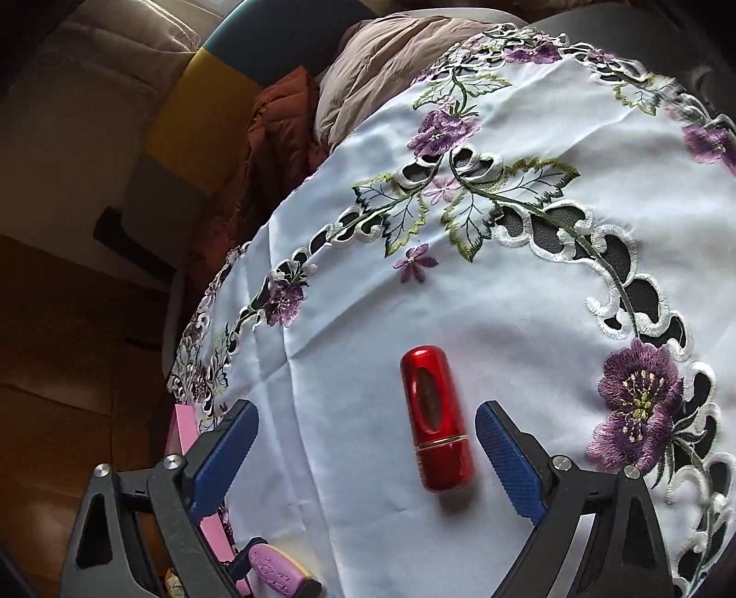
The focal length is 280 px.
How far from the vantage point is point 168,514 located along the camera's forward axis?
0.141ft

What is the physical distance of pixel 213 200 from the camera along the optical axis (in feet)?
2.268

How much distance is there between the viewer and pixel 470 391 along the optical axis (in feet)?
0.440

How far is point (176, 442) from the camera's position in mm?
389

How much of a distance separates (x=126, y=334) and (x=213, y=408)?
3.925 feet

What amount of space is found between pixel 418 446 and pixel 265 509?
0.182 meters

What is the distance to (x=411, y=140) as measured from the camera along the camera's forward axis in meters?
0.208

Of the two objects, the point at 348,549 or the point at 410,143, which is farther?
the point at 410,143

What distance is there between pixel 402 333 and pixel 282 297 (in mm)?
144

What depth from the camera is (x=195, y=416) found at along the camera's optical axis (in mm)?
361

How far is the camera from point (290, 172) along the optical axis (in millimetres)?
461

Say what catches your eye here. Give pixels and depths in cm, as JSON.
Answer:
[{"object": "red metal cylinder", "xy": [436, 423], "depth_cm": 12.1}]

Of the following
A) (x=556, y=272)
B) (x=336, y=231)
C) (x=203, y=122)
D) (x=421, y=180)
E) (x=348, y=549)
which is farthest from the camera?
(x=203, y=122)

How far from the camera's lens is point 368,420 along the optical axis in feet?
0.553

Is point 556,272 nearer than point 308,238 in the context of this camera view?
Yes

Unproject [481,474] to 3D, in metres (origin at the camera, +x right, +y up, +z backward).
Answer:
(0.056, -0.074, -0.116)

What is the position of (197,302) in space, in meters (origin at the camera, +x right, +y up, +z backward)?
(-0.537, 0.061, -0.785)

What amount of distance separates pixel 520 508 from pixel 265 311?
275 mm
